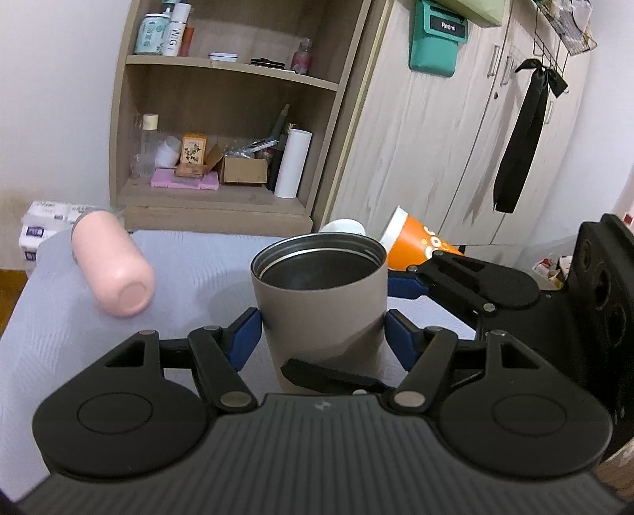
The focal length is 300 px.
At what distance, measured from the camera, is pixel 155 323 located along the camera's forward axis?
0.727 ft

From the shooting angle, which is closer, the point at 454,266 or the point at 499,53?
the point at 454,266

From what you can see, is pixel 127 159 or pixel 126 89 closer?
pixel 126 89

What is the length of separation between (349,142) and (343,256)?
1.607ft

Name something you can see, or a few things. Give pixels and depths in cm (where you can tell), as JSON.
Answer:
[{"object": "grey-blue cloth table", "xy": [198, 269], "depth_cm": 29.9}, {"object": "white cup", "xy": [344, 226]}, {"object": "taupe metal tumbler", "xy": [320, 301], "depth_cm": 12.2}, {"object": "orange paper cup", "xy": [416, 242], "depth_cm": 36.7}, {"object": "pink bottle", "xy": [114, 266], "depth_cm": 19.2}, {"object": "wardrobe", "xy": [456, 138], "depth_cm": 68.8}]

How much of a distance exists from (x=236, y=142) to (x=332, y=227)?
0.640 meters

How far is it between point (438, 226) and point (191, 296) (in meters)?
0.762

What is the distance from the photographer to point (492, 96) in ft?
2.124

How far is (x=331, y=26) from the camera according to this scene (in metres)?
0.616

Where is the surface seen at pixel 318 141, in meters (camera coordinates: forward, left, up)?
(0.673, 0.003, 0.248)

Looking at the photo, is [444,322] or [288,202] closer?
[444,322]

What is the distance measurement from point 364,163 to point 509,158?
17.79 inches

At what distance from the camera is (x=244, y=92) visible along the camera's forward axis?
759mm

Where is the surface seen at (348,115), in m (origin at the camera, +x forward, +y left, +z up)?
(0.594, -0.062, 0.280)

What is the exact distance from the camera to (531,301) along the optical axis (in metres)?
0.138

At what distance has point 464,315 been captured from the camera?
0.156 metres

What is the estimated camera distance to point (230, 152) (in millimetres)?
757

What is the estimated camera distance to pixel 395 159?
663 mm
